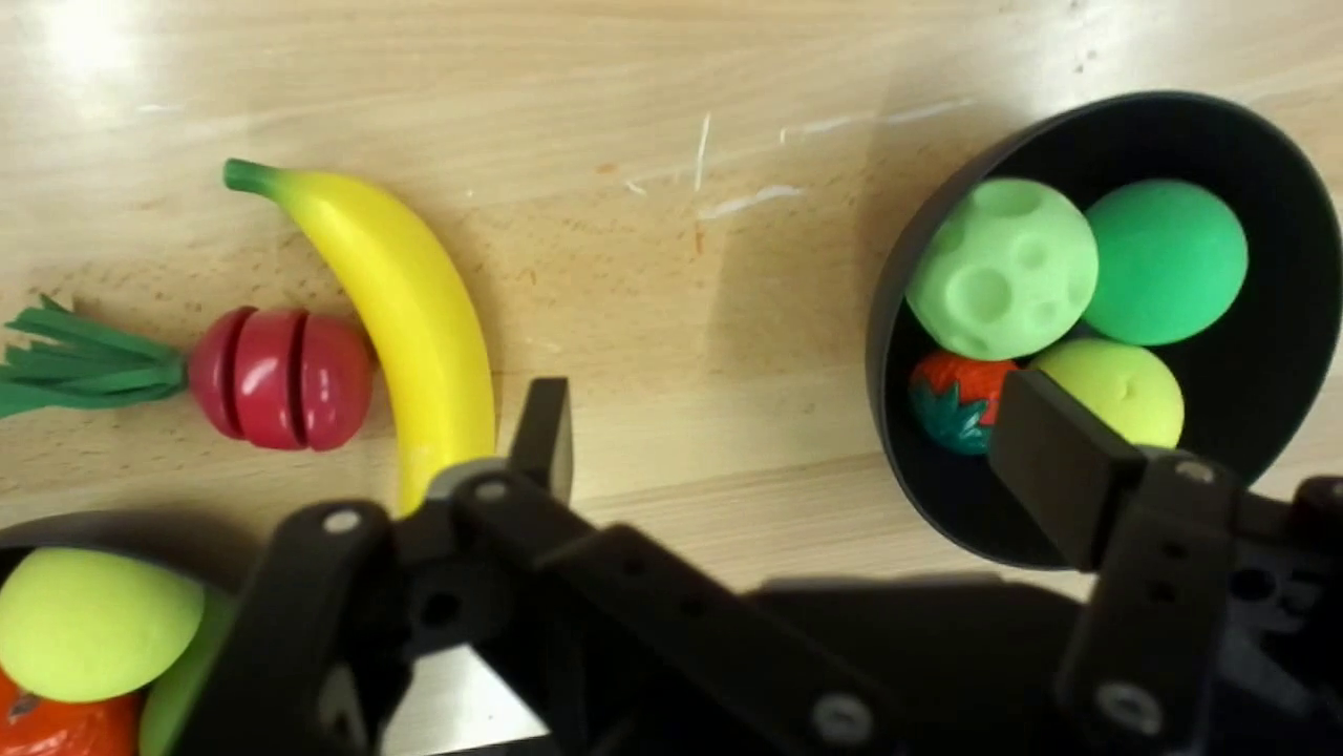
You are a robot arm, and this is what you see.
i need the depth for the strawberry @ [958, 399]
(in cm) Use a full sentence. The estimated depth of the strawberry @ [958, 399] from the camera is 29.3 cm.
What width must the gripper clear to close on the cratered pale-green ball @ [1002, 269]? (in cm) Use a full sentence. Side to side, the width of the cratered pale-green ball @ [1002, 269] is about 5.7 cm.
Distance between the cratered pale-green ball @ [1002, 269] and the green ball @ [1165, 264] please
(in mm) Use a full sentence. The green ball @ [1165, 264] lies at a distance from the cratered pale-green ball @ [1002, 269] of about 61 mm.
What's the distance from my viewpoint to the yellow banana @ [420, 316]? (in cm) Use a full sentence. Measured from the camera, the yellow banana @ [420, 316] is 26.1 cm away.
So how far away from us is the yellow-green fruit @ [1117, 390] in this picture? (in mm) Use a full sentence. The range from the camera to the yellow-green fruit @ [1117, 390] is 283 mm.
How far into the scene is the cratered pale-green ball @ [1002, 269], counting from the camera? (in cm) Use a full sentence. Along the camera's viewing axis, the cratered pale-green ball @ [1002, 269] is 25.7 cm out.
